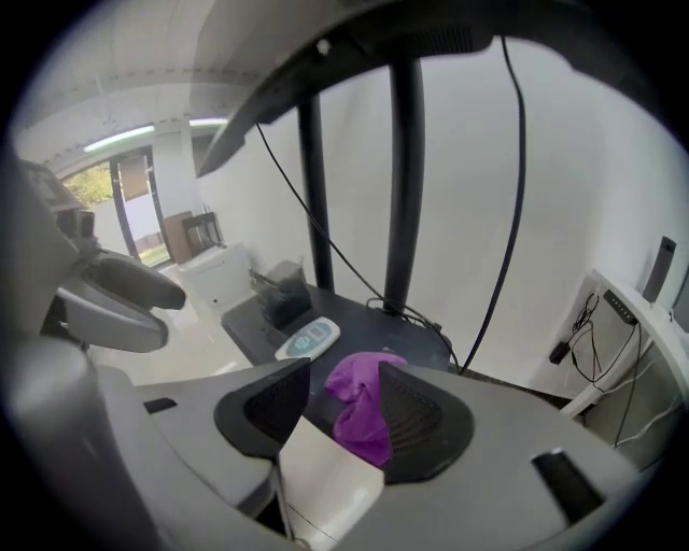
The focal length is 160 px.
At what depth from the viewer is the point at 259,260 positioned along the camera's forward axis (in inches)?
61.28

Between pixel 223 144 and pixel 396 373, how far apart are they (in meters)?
0.494

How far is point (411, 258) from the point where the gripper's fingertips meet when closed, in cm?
21.8

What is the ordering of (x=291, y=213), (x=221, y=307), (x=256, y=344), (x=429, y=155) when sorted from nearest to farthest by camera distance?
(x=256, y=344) < (x=429, y=155) < (x=291, y=213) < (x=221, y=307)

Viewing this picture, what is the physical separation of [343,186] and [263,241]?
3.343ft

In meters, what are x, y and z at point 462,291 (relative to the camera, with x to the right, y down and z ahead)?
(0.444, 0.053, 0.539)

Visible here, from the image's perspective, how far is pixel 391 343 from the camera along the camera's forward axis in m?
0.256

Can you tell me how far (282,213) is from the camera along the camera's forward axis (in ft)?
3.405

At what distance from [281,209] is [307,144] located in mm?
856

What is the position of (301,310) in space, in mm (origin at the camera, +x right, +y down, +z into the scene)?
(-93, 72, 340)

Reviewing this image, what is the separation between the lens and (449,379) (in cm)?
6.4

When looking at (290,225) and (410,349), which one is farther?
(290,225)

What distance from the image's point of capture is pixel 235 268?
138.7 cm

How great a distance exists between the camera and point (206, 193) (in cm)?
182.9

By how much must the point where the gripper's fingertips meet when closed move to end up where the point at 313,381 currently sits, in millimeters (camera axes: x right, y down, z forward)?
(-39, 99, 105)

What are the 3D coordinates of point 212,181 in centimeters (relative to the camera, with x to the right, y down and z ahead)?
(-169.5, -122.6, 155.6)

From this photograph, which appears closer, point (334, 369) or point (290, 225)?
point (334, 369)

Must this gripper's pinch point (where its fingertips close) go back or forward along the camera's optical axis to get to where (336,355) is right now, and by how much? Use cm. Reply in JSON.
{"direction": "forward", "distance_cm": 14.0}

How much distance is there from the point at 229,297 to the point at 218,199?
132.4cm

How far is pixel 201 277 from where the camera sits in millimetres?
1142

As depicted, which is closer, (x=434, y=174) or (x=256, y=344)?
(x=256, y=344)

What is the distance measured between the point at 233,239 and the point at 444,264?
221.3cm

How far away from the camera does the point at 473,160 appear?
35.4cm

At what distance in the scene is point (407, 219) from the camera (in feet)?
0.768

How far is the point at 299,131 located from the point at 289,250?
971mm

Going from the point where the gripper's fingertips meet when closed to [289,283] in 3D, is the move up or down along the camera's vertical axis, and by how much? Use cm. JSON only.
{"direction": "up", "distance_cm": 4.0}

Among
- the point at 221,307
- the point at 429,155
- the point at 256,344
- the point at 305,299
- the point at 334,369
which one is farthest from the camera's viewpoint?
the point at 221,307
